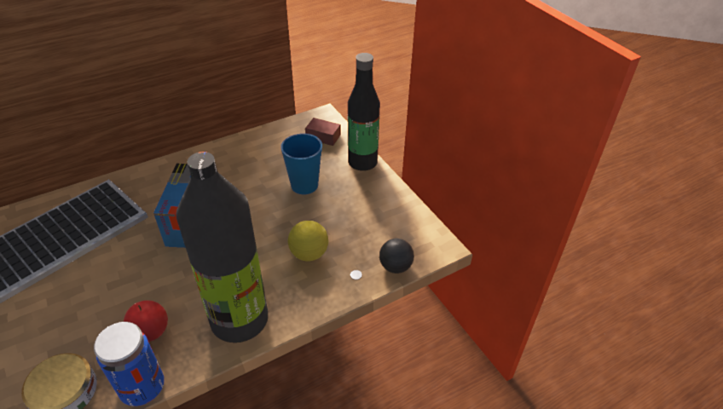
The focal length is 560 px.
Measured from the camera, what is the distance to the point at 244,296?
2.495 feet

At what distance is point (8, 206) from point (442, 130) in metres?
0.897

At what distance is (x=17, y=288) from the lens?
0.877 meters

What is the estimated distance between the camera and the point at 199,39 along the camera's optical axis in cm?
126.3

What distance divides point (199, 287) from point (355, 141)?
43.0 centimetres

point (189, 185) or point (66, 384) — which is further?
point (66, 384)

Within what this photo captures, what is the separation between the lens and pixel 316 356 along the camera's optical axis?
151.1 cm

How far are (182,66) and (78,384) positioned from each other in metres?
0.774

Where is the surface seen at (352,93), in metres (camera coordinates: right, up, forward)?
(-0.016, 0.199, 1.007)

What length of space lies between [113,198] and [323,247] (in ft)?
1.340

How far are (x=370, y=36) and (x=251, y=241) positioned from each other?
224.6 centimetres

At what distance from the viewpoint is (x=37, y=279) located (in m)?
0.895

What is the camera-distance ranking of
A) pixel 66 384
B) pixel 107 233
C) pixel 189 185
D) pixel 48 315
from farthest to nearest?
pixel 107 233 → pixel 48 315 → pixel 66 384 → pixel 189 185

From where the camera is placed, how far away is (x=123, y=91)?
4.089 feet

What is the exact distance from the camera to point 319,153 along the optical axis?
3.268 feet

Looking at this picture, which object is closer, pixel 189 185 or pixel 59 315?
pixel 189 185

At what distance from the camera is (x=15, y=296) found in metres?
0.880

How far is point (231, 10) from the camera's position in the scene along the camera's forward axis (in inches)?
49.55

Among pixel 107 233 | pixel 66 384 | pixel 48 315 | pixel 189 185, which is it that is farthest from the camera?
pixel 107 233

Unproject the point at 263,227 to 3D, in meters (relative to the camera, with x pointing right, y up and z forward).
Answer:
(-0.172, -0.040, 0.992)

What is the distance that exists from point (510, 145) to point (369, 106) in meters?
0.309

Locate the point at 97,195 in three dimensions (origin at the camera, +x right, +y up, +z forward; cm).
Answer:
(-47.8, 1.6, 102.0)
